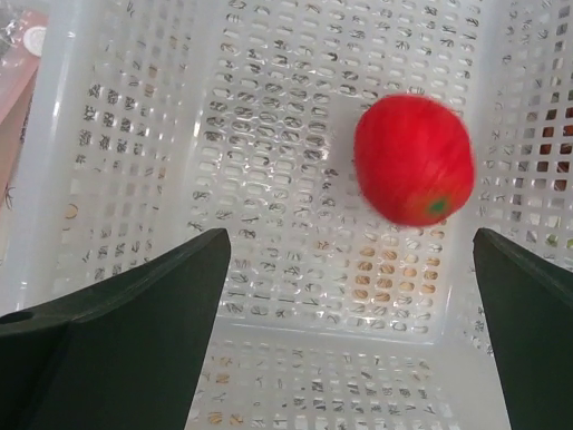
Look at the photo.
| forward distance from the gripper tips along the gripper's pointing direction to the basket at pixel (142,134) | 0.09 metres. |
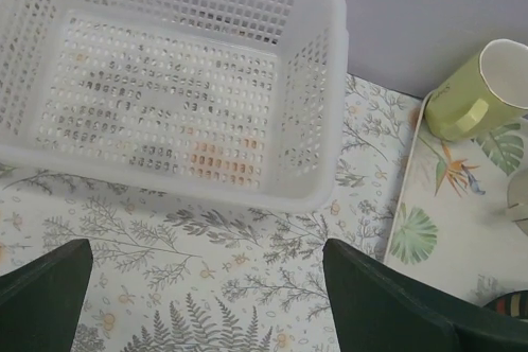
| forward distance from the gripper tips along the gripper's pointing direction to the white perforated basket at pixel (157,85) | 0.34 metres. |
